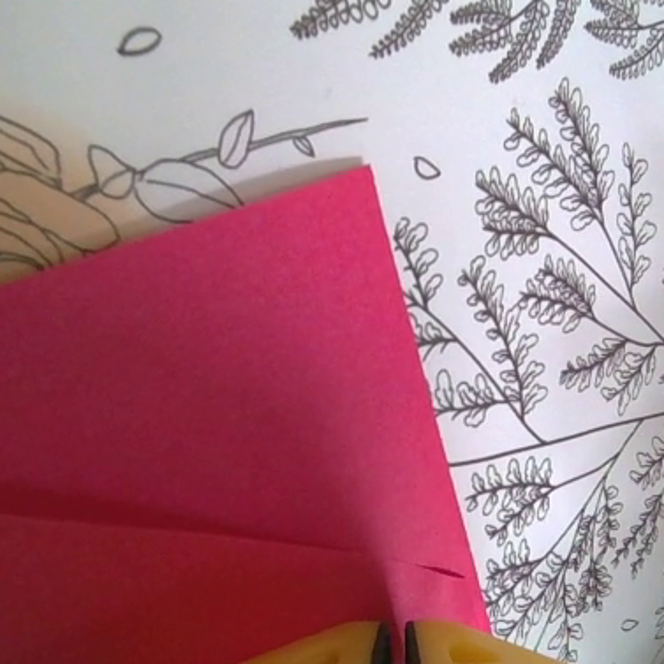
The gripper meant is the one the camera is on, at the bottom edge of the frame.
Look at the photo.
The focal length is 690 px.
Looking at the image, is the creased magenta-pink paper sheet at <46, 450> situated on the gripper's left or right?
Left
